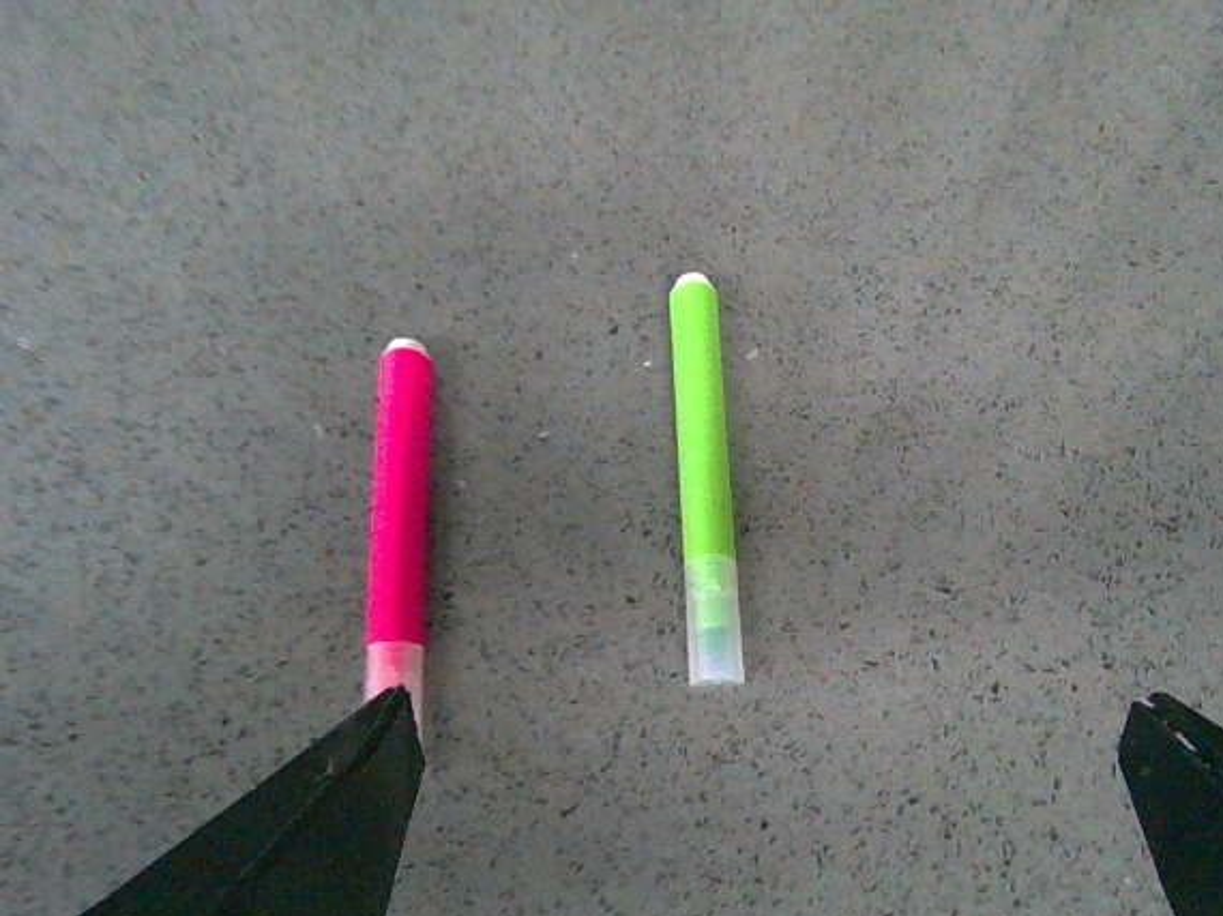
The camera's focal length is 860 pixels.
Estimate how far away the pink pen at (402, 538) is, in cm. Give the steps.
Physical size ≈ 1.5 cm
Endpoints: (371, 538), (425, 539)
Size in the image = √((425 - 371)² + (539 - 538)²) = 54 px
Distance = focal length × physical size / size in the image = 860 × 1.5 / 54 = 23.9 cm
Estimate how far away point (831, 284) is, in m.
0.289
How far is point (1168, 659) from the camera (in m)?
0.246
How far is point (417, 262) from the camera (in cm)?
29.0
